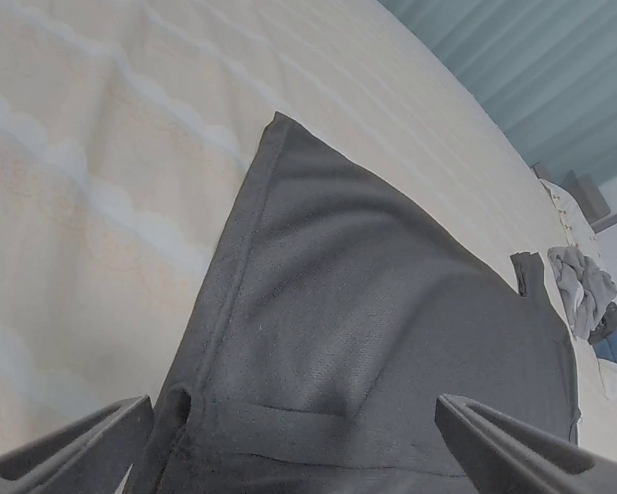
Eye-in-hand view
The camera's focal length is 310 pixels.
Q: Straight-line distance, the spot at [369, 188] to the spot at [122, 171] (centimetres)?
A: Looks like 16.8 centimetres.
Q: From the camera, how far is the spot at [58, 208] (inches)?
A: Roughly 4.1 inches from the viewpoint.
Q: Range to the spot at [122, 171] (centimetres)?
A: Close to 13.0 centimetres.
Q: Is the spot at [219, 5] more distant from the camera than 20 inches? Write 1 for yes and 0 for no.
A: 0
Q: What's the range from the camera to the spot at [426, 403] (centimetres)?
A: The camera is 17.9 centimetres from the spot at [426, 403].
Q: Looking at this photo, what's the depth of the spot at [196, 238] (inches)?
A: Maybe 5.6 inches.
